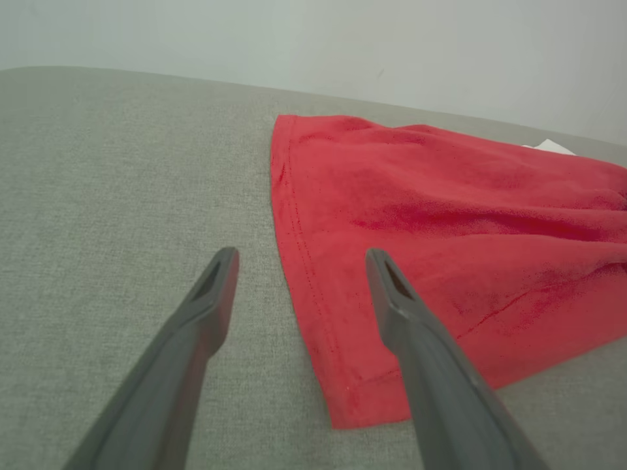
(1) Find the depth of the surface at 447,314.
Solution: 0.172m
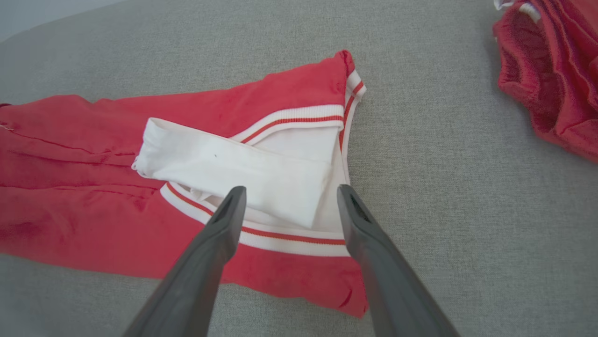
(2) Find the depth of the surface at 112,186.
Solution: 0.197m
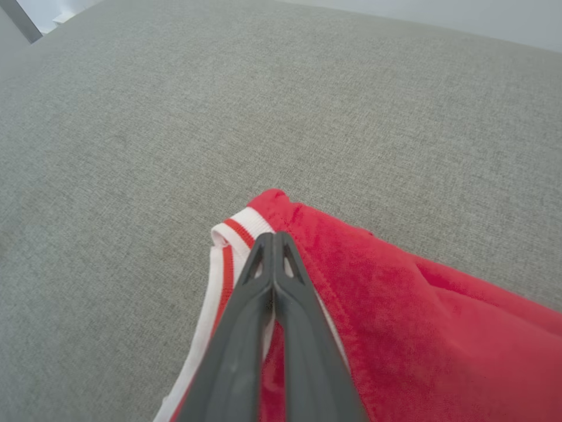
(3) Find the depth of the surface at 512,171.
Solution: 0.153m
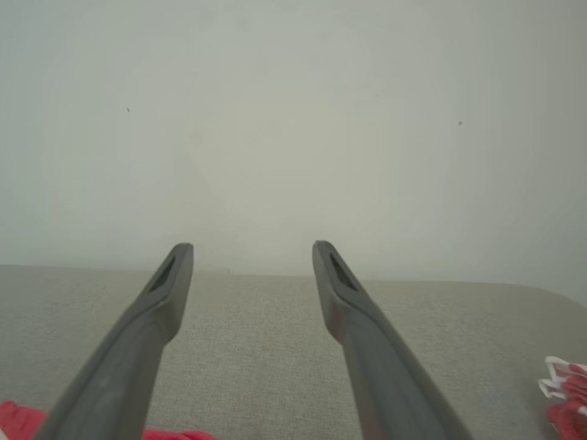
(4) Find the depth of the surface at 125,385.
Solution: 0.056m
